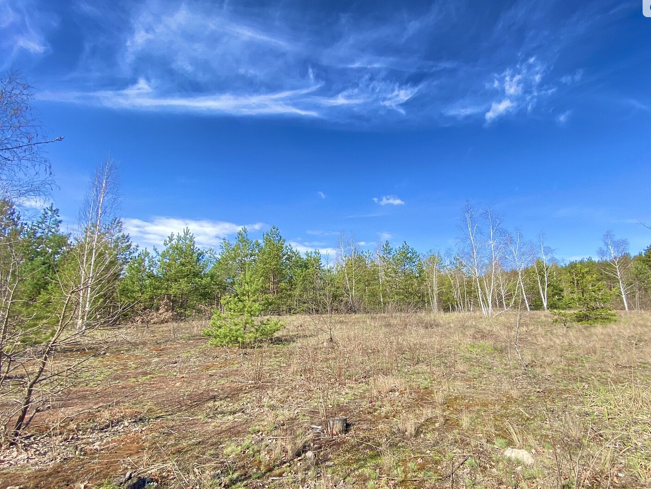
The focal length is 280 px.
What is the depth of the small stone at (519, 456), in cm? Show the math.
Opposite edges: (504, 450), (534, 462)
Real size ≈ 37.8 cm
Apparent size = sqrt((534 - 504)^2 + (462 - 450)^2) = 32 px
Depth = focal length * real size / apparent size = 280 * 37.8 / 32 = 330.8 cm
